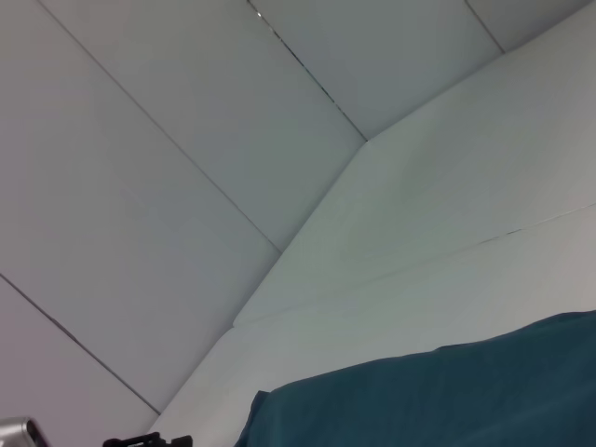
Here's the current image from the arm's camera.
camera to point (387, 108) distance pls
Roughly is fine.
50 in.
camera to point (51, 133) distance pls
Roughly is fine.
38 in.
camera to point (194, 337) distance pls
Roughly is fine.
40 in.
